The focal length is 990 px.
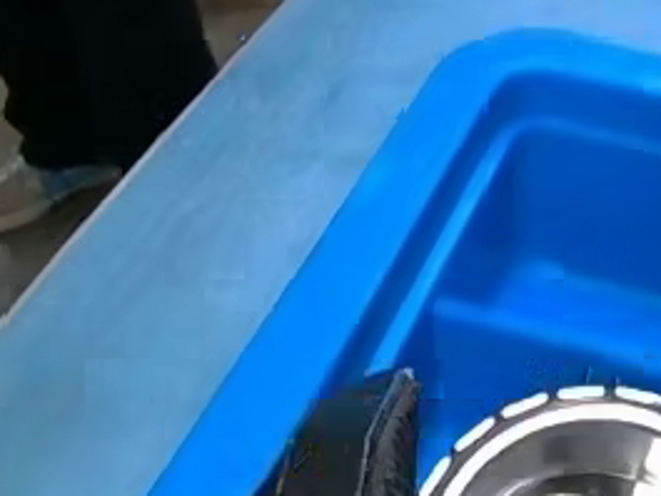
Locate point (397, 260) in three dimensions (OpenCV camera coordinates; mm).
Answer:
(10, 2, 151)

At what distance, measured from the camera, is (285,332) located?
0.459 feet

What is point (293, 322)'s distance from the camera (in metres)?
0.141

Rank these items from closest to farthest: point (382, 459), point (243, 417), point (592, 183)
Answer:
point (382, 459)
point (243, 417)
point (592, 183)

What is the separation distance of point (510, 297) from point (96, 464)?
88mm

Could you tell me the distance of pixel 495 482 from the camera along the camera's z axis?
9.2cm

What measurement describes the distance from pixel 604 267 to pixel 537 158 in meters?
0.029

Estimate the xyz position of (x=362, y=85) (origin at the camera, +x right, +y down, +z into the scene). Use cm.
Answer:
(1.0, -4.5, 28.0)

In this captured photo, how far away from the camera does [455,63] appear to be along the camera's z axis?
182mm

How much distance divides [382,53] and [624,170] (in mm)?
121

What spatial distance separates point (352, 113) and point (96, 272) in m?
0.083

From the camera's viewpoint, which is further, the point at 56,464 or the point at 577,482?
the point at 56,464

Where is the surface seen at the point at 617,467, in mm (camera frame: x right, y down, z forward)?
(28, 21, 91)

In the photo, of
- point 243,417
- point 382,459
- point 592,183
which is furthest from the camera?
point 592,183

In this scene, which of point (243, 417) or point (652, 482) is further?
point (243, 417)

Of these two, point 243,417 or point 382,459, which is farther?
point 243,417

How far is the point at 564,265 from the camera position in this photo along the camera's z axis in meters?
0.207

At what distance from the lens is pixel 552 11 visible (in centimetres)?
30.7

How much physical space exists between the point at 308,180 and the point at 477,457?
0.538ft

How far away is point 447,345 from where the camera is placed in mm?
165

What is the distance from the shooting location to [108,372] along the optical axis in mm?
208

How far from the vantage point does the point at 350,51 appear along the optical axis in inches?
11.51
